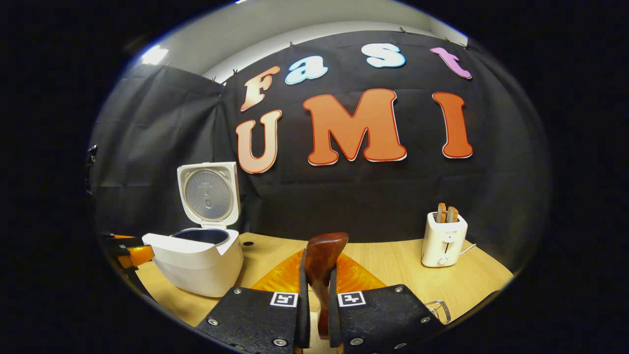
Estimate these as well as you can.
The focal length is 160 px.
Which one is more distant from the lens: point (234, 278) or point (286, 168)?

point (286, 168)

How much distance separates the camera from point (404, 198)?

around 50.3 cm

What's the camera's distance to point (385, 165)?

around 50.1 cm

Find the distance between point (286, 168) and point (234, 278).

around 49.4 cm

